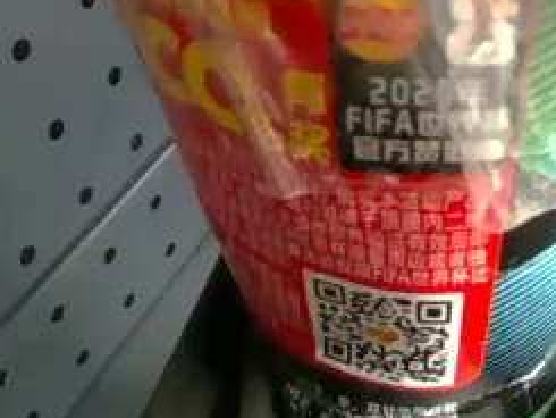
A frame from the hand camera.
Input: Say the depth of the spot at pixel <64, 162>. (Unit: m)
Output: 0.222
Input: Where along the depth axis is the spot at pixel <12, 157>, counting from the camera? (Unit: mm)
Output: 206
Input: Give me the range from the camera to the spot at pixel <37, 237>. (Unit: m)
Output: 0.222
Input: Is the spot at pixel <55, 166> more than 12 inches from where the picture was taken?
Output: Nope.
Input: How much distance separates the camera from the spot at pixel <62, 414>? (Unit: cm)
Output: 24.8
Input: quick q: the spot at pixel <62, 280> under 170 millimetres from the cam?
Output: Nope.
